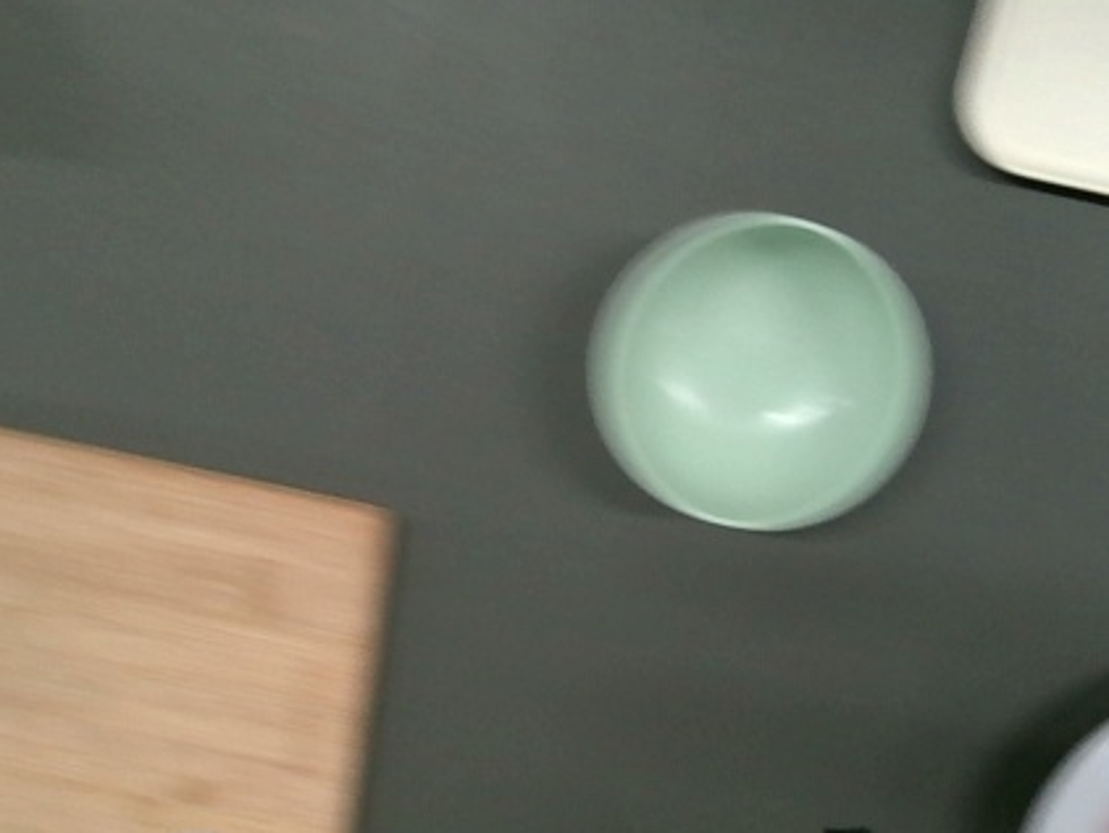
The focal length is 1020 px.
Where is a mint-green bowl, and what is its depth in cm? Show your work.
Position in the image: (760, 369)
Edges: (759, 214), (759, 529)
Size in pixels = 529 - 214 = 315 px
Physical size: about 13.6 cm
Distance from the camera = focal length * physical size / size in pixels = 1020 * 13.6 / 315 = 44.0 cm
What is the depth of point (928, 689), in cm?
51.6
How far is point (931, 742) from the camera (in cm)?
52.2
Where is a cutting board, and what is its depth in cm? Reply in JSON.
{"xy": [43, 647], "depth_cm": 53.6}
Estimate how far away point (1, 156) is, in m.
0.49
